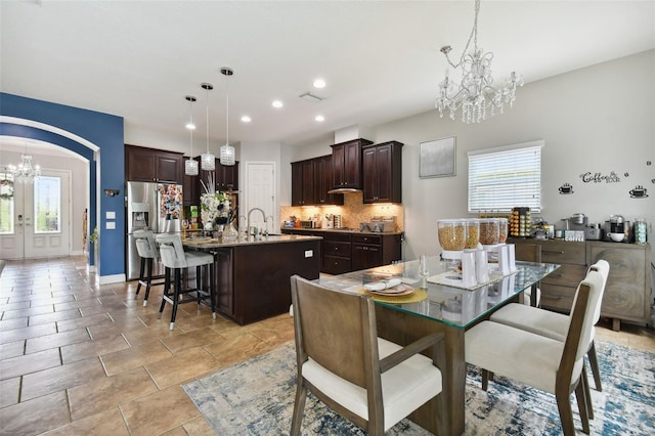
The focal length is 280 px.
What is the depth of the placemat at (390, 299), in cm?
147.5
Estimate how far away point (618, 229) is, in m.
3.062
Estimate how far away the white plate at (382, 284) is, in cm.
160.6
